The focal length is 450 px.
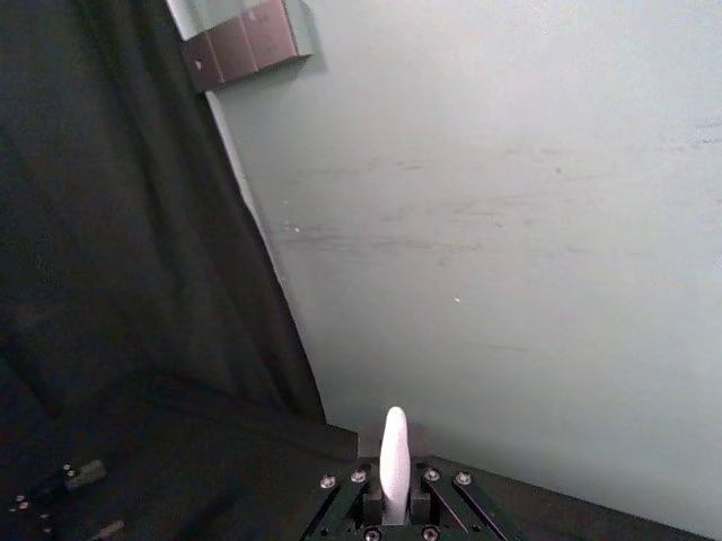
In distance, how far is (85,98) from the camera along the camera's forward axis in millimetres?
745

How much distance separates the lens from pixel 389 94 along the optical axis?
66.7 cm

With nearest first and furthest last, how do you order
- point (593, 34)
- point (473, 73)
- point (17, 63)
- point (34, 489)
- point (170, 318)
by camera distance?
point (34, 489), point (593, 34), point (473, 73), point (17, 63), point (170, 318)

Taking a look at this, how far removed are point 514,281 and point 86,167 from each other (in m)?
0.749

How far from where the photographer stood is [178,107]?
82.2 cm

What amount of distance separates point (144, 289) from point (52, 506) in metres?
0.496

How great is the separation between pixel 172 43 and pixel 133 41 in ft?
0.204

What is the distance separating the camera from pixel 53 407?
811 millimetres

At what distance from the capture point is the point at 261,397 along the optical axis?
104.4 cm

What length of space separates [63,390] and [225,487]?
0.468 m

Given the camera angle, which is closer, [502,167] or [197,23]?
[502,167]

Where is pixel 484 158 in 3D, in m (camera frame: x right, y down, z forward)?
(0.178, -0.162, 0.635)

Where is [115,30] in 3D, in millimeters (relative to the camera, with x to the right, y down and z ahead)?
(-416, -410, 748)

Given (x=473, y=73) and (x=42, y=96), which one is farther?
(x=42, y=96)

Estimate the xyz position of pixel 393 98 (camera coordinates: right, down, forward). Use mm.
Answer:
(50, -261, 667)

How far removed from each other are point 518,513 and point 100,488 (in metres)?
0.548

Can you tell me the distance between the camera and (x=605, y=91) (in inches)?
20.61

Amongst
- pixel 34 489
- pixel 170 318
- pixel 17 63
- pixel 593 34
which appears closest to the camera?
pixel 34 489

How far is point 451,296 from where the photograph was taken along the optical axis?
0.773 metres

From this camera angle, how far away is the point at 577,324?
67.2 centimetres

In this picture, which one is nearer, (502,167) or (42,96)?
(502,167)

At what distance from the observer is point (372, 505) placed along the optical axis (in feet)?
0.417

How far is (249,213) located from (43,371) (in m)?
0.472
